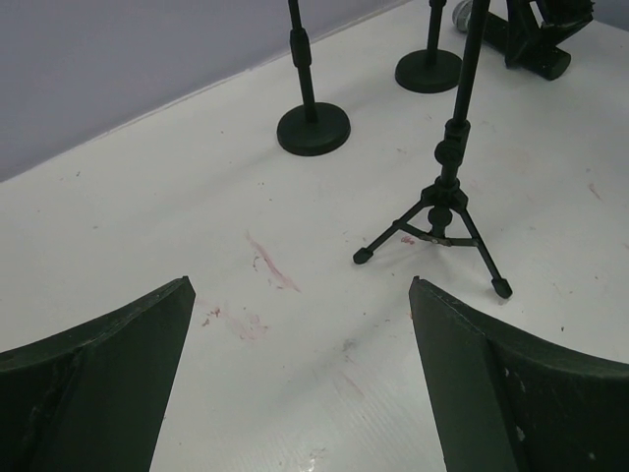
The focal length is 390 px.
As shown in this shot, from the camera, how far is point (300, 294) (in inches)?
16.50

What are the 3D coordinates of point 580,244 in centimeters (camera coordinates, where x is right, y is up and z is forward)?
(28.4, -0.4, 41.1)

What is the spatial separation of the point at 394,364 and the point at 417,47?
57.3 centimetres

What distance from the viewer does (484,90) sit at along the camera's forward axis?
58.7cm

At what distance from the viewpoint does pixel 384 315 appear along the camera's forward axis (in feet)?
1.29

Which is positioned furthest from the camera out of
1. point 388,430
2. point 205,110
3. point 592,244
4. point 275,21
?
point 275,21

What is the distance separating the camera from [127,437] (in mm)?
100

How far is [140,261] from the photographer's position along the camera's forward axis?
1.558 ft

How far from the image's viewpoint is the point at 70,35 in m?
0.55

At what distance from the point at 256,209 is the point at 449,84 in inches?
14.31

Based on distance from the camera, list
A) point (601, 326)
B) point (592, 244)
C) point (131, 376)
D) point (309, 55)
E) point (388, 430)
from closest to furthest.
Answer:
point (131, 376) < point (388, 430) < point (601, 326) < point (592, 244) < point (309, 55)

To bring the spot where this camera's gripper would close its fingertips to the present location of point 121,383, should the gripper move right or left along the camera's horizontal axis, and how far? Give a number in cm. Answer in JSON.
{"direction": "left", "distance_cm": 4.3}

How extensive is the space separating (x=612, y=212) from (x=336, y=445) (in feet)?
1.29

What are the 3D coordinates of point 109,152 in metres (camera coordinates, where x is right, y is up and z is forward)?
(-0.334, 0.141, 0.615)

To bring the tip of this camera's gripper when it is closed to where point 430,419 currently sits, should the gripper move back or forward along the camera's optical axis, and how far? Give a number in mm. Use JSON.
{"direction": "forward", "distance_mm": 181}

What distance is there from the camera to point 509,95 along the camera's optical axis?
57.3 cm

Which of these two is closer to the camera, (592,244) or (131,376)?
(131,376)

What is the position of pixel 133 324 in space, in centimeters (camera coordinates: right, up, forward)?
(-5.0, -2.2, 10.3)

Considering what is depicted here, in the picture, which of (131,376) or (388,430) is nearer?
(131,376)

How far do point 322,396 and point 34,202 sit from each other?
20.38 inches

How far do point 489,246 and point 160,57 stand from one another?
23.12 inches

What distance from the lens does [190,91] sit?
69.6 centimetres

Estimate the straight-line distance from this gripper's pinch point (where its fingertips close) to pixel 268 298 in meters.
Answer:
0.28

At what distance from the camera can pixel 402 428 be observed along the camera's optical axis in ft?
1.08

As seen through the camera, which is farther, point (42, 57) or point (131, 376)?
point (42, 57)

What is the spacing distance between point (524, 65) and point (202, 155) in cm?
52.0

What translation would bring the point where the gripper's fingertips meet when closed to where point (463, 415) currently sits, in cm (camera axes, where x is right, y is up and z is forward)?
(4.4, -2.6, -5.2)
